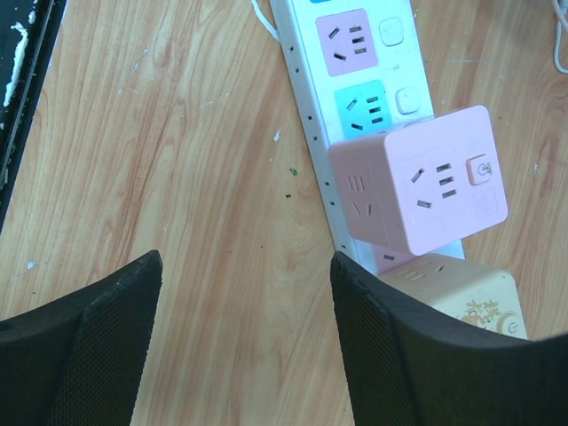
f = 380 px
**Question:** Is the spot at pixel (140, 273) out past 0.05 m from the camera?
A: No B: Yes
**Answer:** B

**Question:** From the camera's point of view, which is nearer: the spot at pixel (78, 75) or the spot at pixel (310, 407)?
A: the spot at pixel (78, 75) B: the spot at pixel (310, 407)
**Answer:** A

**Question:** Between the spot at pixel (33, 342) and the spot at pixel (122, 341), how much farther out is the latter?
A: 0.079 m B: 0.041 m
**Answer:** B

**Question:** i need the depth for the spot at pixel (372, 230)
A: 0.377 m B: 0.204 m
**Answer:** B

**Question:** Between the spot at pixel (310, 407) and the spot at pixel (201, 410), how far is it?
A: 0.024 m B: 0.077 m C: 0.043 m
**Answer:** B

